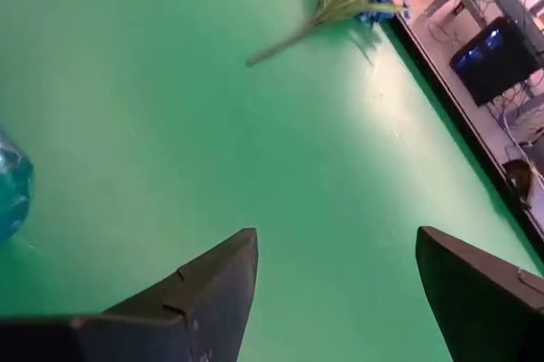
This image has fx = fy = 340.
**Question:** How far must I translate sideways so my jaws align with the blue vase located at (4, 164)?
A) right 113 millimeters
B) left 113 millimeters
**Answer:** B) left 113 millimeters

**Question:** Forward distance along the gripper's pointing direction, fingertips to the blue vase located at (4, 164)?
**Answer:** 11 millimeters

**Question:** To aim straight at the blue vase located at (4, 164), how far up or down in the gripper frame should the gripper travel?
A) up 23 millimeters
B) down 23 millimeters
**Answer:** A) up 23 millimeters

